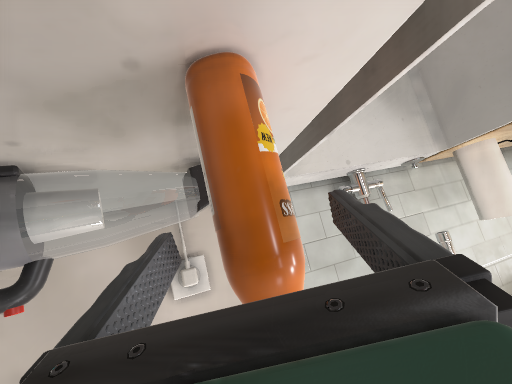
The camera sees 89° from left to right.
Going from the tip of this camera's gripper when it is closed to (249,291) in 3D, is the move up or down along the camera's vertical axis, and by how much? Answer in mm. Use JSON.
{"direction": "down", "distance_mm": 38}

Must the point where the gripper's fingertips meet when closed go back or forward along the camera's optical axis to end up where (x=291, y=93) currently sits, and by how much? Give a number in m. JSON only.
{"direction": "forward", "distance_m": 0.095}

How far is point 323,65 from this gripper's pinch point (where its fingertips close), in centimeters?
16.8

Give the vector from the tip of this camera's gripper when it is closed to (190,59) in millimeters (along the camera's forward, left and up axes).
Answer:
(13, 47, 124)

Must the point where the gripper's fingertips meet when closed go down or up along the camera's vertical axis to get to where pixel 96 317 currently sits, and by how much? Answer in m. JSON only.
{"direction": "down", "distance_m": 0.024}

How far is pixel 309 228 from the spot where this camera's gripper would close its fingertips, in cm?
57.9

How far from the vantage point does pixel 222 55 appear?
0.190 metres

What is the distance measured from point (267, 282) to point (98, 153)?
0.258m

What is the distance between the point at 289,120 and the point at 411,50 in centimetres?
14.6

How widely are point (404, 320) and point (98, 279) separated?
0.657 meters

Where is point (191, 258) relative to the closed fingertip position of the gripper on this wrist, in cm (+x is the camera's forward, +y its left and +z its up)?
(43.9, 15.1, -13.3)

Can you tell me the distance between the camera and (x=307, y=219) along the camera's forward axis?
743 mm

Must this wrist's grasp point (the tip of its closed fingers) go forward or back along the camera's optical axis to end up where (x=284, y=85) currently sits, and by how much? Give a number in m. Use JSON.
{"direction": "forward", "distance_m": 0.077}

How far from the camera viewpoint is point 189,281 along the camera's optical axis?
587 mm

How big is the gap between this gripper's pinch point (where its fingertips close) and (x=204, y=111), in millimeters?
89

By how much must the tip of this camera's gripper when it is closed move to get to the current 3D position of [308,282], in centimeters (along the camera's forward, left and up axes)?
(51.3, -14.2, -21.5)

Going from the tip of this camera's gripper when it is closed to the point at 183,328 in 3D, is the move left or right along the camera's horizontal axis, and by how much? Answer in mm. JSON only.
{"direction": "left", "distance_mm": 17}

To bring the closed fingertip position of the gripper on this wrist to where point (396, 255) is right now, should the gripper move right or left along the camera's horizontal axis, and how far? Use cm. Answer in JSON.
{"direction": "right", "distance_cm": 5.3}

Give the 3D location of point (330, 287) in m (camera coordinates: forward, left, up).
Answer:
(0.070, -0.020, -0.025)

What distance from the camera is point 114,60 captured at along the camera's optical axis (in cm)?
18.0
